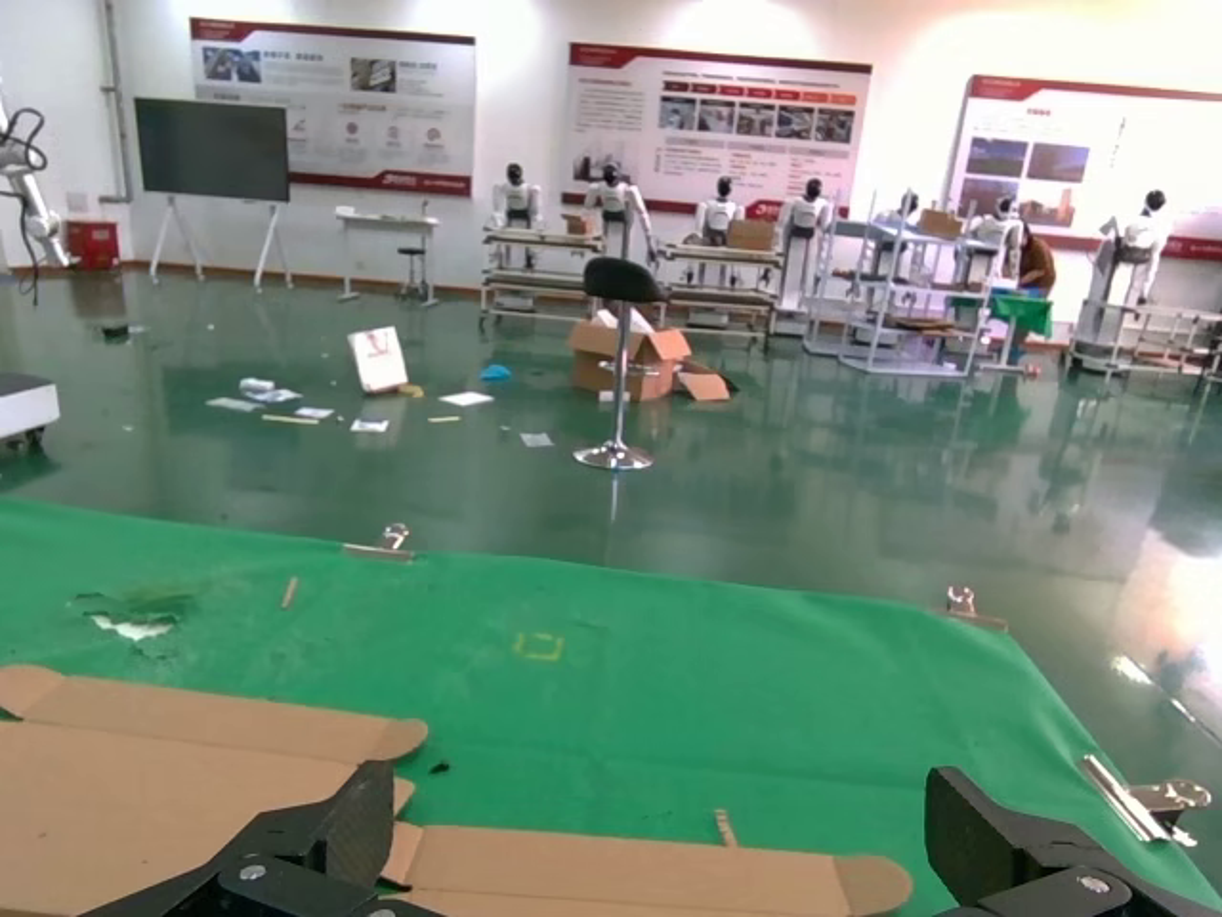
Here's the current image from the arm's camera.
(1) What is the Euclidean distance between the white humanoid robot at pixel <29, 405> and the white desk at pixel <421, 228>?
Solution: 377.8cm
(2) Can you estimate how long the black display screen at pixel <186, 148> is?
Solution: 118.5cm
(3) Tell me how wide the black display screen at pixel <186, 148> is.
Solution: 72.9cm
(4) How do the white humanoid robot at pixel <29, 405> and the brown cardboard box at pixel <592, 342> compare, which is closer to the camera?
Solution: the white humanoid robot
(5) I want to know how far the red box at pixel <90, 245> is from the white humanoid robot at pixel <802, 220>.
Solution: 583.2cm
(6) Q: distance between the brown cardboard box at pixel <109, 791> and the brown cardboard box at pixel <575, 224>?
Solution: 596.3cm
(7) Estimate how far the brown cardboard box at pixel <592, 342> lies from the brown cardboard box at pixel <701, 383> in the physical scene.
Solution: 71.3cm
